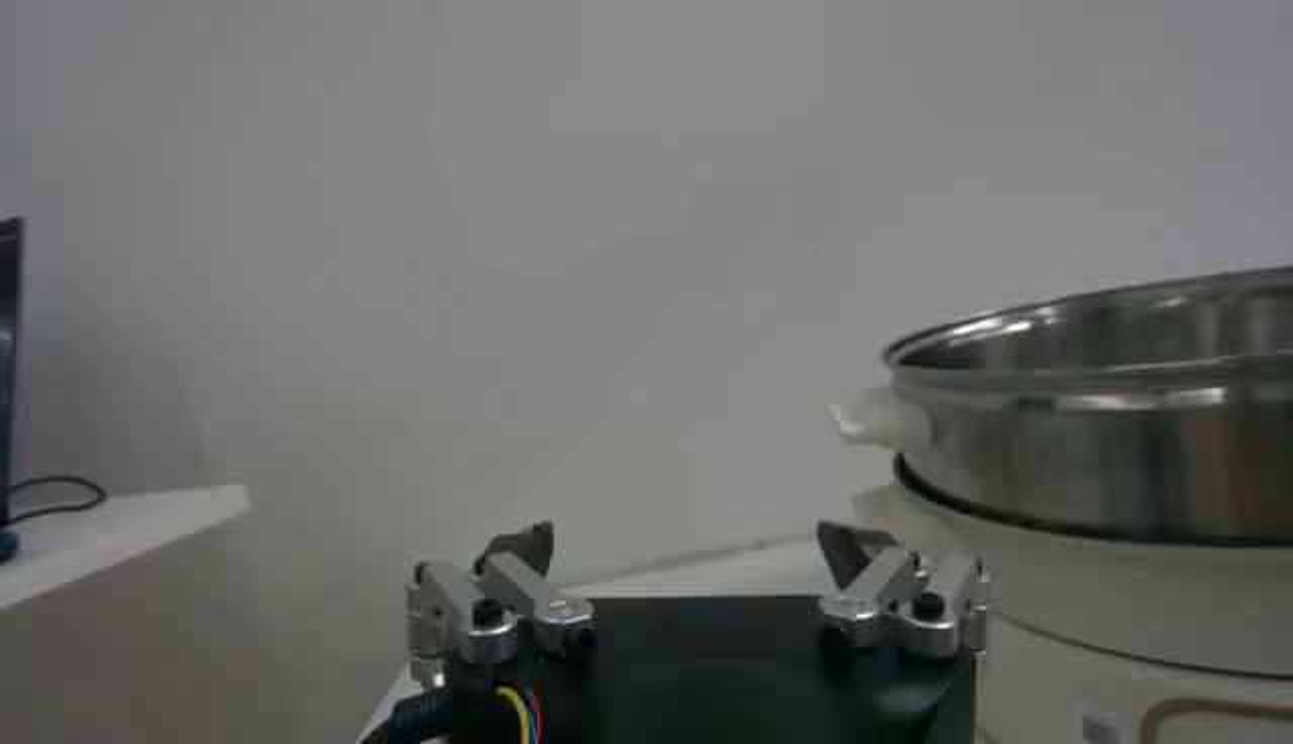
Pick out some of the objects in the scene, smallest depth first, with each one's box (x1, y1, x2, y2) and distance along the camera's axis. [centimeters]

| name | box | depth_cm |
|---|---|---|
| stainless steel steamer pot | [832, 269, 1293, 546] | 24.8 |
| white electric cooker | [832, 269, 1293, 744] | 26.0 |
| black monitor | [0, 218, 24, 526] | 54.8 |

